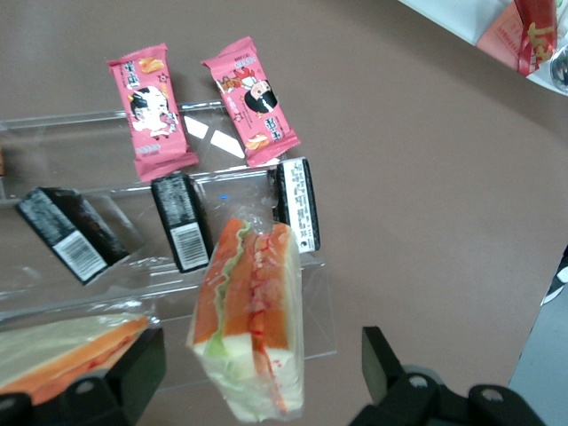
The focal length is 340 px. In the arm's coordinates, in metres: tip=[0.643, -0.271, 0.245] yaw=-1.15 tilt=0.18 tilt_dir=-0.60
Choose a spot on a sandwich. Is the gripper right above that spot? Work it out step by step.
Sandwich: pixel (250, 311)
Spot straight below the gripper: (266, 330)
Error right in the picture ≈ -0.006 m
Error up in the picture ≈ 0.006 m
Picture right, in the arm's axes = (cos(yaw), sin(yaw)) = (cos(-1.15), sin(-1.15)) = (0.408, -0.913)
Picture up, in the arm's axes = (-sin(yaw), cos(yaw)) = (0.913, 0.408)
Move = error right × picture right + error up × picture up = -0.006 × (0.408, -0.913) + 0.006 × (0.913, 0.408) = (0.003, 0.008) m
Goal = tip + move = (0.643, -0.271) + (0.003, 0.008) = (0.646, -0.263) m
Length of the move = √(0.003² + 0.008²) = 0.009 m
Lined up (within 0.02 m)? 0.009 < 0.02, so yes
